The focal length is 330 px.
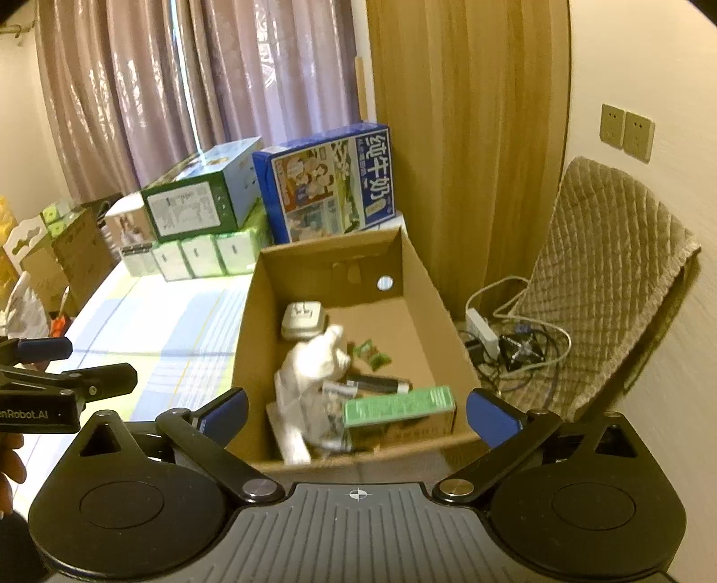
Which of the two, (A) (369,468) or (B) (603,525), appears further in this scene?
(A) (369,468)

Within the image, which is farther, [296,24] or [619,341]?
[296,24]

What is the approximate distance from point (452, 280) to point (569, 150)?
0.517m

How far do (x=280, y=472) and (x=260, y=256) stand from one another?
32.0cm

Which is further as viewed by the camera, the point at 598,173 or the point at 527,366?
the point at 527,366

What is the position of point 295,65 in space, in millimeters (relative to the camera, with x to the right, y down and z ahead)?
(-275, -1100, 1197)

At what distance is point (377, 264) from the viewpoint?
0.508 metres

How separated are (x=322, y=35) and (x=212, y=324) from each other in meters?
1.343

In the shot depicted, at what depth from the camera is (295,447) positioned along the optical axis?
323 mm

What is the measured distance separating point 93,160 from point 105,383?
2065 mm

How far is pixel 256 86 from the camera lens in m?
1.229

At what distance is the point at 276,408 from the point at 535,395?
66.6cm

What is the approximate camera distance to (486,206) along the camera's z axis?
2.667 ft

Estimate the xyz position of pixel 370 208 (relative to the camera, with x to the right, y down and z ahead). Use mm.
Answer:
(29, -225, 722)

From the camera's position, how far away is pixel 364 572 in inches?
1.48

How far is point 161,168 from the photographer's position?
4.750 ft

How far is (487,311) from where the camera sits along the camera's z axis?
3.271ft

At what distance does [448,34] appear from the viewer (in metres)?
0.528

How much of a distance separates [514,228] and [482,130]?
0.989ft

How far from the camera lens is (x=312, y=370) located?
0.404 metres

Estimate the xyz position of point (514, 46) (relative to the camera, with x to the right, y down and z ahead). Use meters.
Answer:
(0.362, -0.609, 0.531)

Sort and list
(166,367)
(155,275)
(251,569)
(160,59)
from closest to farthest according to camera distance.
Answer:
(251,569)
(166,367)
(155,275)
(160,59)

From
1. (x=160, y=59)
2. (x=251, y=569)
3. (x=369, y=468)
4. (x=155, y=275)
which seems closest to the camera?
(x=251, y=569)
